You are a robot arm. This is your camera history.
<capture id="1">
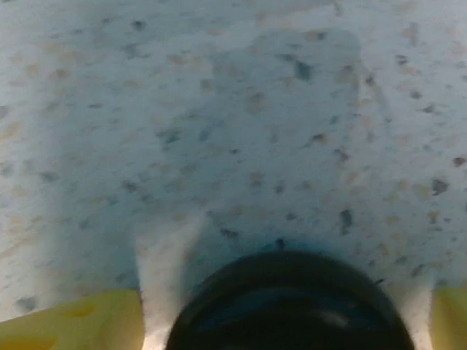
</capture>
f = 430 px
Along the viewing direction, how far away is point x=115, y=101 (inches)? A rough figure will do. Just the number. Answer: 4
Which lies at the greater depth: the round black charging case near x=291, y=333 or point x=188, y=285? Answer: point x=188, y=285
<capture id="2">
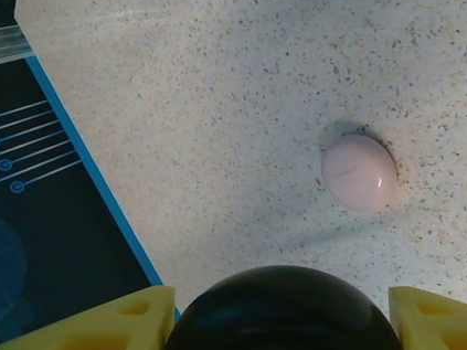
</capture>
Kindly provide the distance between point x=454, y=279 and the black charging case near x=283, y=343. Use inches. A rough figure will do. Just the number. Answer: 9
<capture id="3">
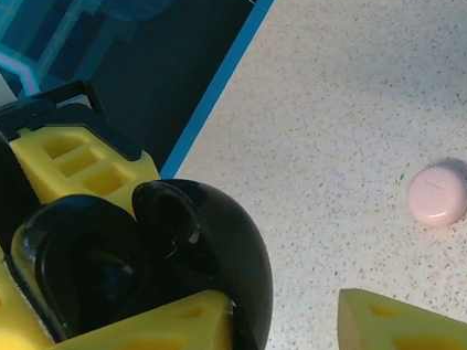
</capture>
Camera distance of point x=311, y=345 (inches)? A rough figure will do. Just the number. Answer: 15
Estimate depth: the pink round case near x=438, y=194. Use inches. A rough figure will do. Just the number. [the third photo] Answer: 12
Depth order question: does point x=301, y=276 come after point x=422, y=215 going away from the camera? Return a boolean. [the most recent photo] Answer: true
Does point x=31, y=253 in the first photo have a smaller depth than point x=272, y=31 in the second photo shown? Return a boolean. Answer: true
